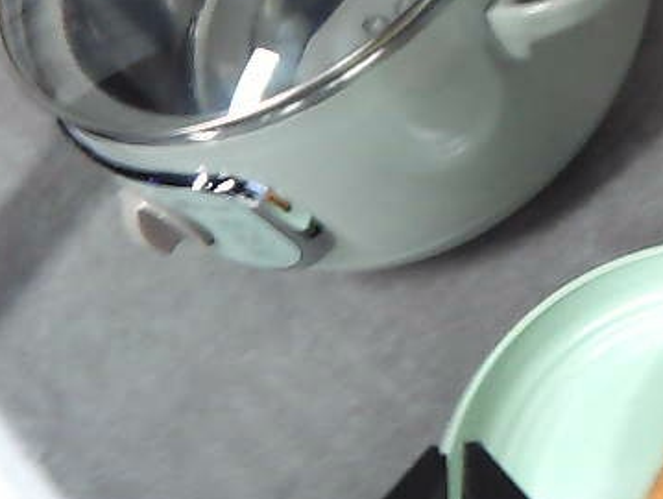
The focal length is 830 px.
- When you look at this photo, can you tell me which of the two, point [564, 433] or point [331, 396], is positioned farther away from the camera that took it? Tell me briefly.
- Farther: point [331, 396]
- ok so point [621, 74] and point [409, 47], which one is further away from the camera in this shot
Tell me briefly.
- Point [621, 74] is the farther one.
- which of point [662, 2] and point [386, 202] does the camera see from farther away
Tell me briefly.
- That's point [662, 2].
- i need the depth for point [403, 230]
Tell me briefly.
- About 12.7 in from the camera.
